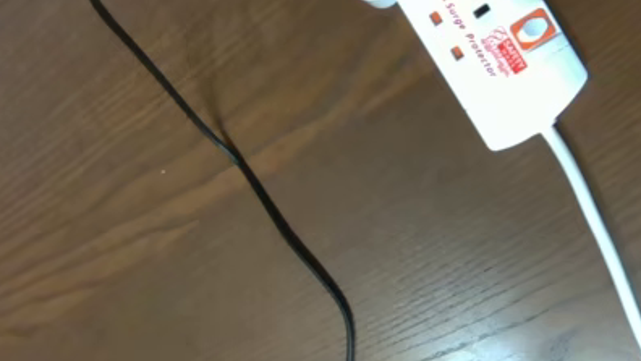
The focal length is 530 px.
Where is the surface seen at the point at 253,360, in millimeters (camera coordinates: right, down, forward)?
(-48, 131, 384)

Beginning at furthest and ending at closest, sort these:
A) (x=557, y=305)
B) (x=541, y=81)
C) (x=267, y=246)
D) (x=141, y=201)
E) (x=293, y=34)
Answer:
(x=141, y=201), (x=267, y=246), (x=293, y=34), (x=557, y=305), (x=541, y=81)

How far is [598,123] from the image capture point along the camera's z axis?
28.5 centimetres

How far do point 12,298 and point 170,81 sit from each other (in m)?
0.232

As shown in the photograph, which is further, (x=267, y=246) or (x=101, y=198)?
(x=101, y=198)

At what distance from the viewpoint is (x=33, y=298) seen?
17.54 inches

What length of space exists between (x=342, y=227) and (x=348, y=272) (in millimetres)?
31

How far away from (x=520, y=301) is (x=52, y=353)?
37.2 cm

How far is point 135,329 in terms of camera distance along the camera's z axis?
41.6 centimetres

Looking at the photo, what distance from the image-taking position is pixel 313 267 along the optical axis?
0.358 m

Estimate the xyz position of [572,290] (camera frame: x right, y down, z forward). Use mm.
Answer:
(154, 67, 301)

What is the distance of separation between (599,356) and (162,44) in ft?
1.150

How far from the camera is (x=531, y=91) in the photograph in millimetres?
275

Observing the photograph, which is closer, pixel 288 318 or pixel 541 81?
pixel 541 81

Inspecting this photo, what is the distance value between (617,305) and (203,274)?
279 mm

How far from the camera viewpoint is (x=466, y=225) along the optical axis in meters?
0.319

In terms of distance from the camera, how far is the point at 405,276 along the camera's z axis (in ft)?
1.103

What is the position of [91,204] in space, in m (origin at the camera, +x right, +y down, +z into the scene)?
(-0.168, 0.019, 0.414)

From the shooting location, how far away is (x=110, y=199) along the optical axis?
1.338 feet

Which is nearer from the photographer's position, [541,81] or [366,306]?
[541,81]

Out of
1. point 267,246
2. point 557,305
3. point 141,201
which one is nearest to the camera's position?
point 557,305

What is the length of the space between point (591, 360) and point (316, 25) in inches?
10.67

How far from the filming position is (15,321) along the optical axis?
455 millimetres
